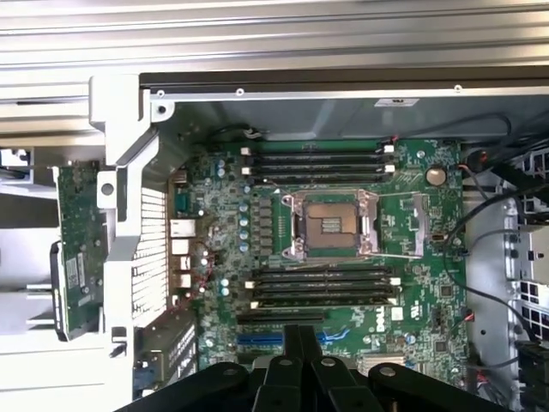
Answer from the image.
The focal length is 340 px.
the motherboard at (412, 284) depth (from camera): 35.5 cm.
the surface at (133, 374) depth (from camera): 20.7 cm.
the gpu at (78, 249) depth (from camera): 30.7 cm.
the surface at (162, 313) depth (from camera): 30.5 cm.
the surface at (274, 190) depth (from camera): 35.9 cm.
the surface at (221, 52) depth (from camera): 38.5 cm.
